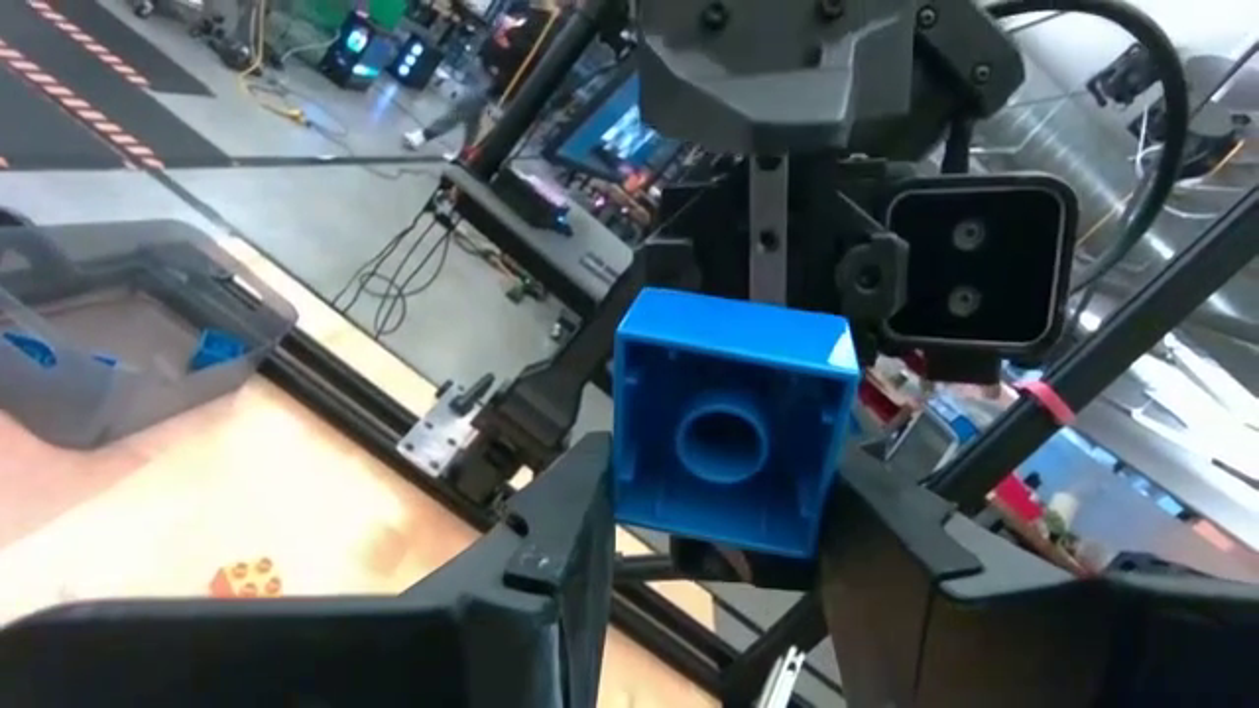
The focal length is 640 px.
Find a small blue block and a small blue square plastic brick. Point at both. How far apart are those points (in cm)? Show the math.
Small blue block: pixel (221, 347), depth: about 55.6 cm
Small blue square plastic brick: pixel (736, 372), depth: about 8.9 cm
Difference across the image: about 37.8 cm
Depth difference = 55.6 - 8.9 = 46.7 cm
Straight-line distance = sqrt(difference across the image^2 + depth difference^2) = sqrt(37.8^2 + 46.7^2) = 60.1 cm
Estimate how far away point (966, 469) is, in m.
0.596
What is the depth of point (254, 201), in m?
2.572
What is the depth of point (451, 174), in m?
1.096
